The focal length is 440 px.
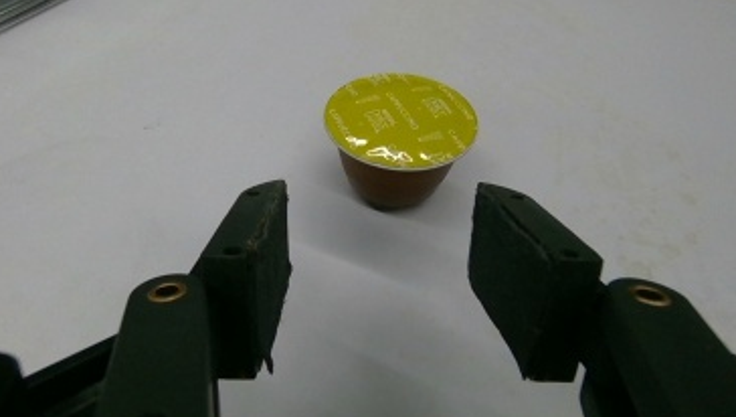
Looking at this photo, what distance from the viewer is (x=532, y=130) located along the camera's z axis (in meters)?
0.211

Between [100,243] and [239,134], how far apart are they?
0.245ft

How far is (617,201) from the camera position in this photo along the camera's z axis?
0.605ft

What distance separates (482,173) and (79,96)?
199 millimetres

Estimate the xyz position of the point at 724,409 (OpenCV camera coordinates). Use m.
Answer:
(0.038, 0.021, 0.049)

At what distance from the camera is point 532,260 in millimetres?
76

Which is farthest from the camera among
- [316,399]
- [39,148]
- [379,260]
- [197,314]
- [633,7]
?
[633,7]

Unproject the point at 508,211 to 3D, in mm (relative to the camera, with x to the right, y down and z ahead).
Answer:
(27, 1, 86)

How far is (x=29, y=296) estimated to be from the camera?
0.142 meters

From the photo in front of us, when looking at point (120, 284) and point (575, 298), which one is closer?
point (575, 298)

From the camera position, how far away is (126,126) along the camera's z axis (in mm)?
199

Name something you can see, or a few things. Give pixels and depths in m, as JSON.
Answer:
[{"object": "single coffee capsule", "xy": [399, 142], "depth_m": 0.143}]

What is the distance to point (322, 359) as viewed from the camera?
0.444 feet

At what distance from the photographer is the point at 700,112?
0.227m

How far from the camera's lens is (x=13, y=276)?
0.479 feet

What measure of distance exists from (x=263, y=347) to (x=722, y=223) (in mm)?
190

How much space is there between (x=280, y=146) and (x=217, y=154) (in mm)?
28
